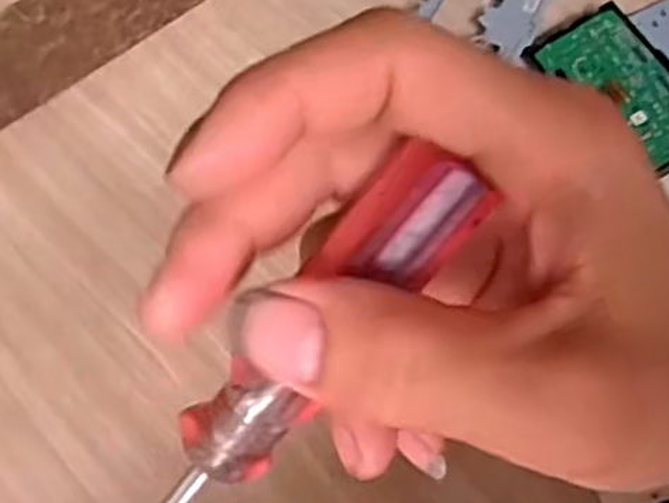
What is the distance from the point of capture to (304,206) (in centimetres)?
18.0

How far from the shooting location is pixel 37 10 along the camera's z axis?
1.035 m

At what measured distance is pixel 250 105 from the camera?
0.150 metres

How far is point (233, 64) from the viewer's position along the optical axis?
1.002 m

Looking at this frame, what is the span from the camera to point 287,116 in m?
0.154

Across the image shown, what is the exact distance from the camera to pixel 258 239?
0.177m

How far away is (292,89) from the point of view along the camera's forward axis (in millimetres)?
151

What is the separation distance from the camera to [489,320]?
15.4 cm

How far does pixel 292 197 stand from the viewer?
0.178 meters
